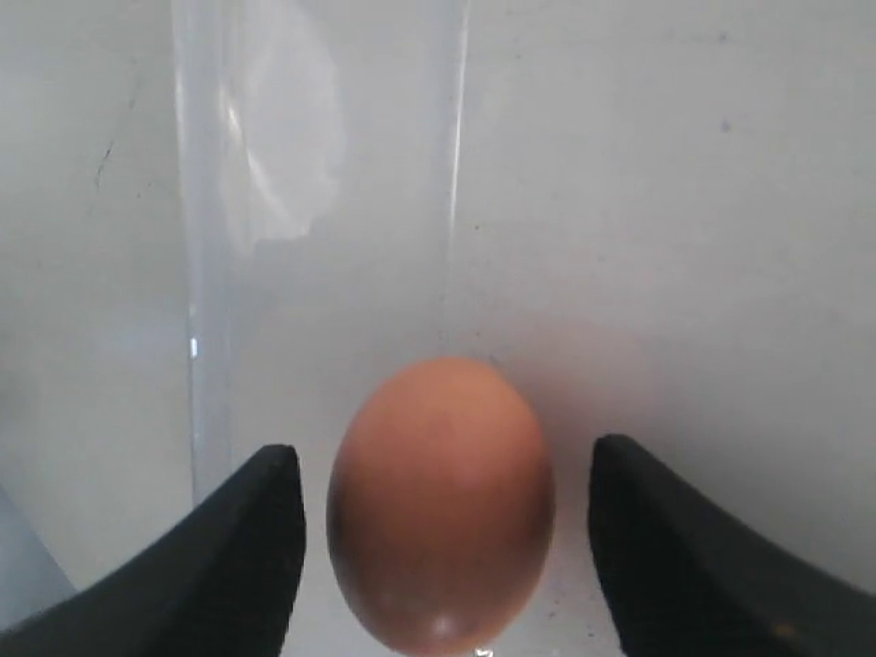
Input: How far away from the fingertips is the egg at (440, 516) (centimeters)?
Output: 1.3 centimeters.
